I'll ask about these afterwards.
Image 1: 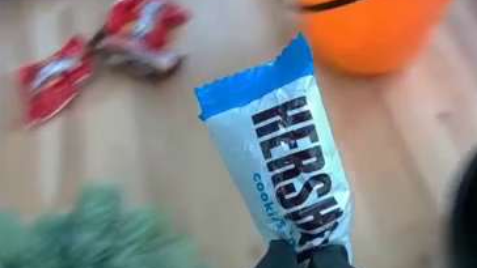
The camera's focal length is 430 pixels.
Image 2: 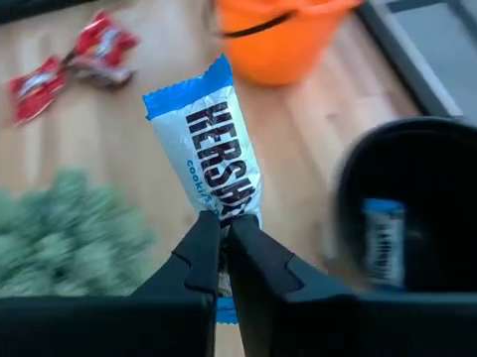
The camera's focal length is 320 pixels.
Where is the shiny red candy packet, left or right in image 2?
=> Left.
